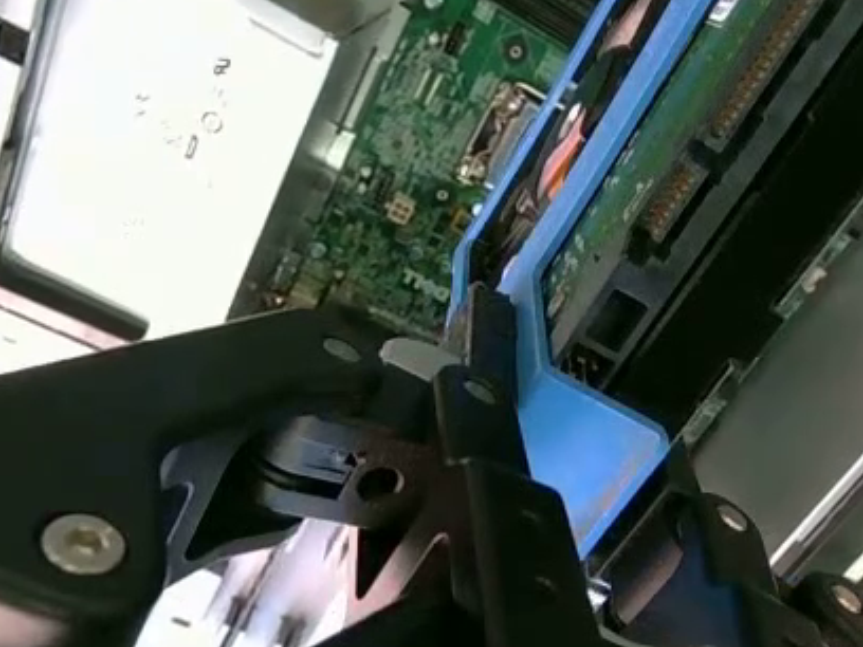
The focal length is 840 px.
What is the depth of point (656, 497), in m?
0.134
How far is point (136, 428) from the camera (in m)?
0.082
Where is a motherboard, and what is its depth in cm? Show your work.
Location: (462, 87)
Opposite edges: (354, 305), (499, 9)
Apparent size = √((499 − 354)² + (305 − 9)²) = 330 px
Physical size ≈ 15.9 cm
Distance from the camera = focal length × physical size / apparent size = 840 × 15.9 / 330 = 40.5 cm
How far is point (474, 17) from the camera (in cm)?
37.5
